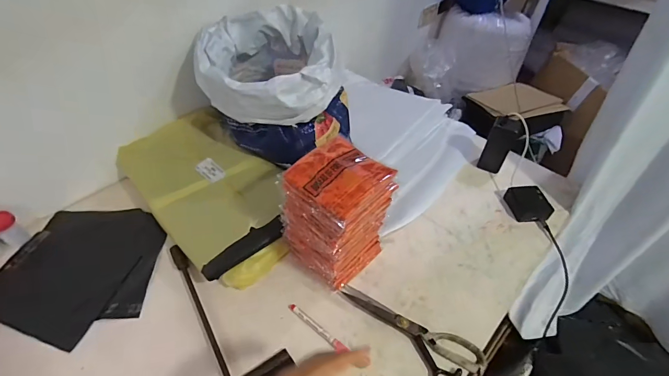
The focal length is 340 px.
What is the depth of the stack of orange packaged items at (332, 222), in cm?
59.3
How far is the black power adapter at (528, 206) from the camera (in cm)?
75.0
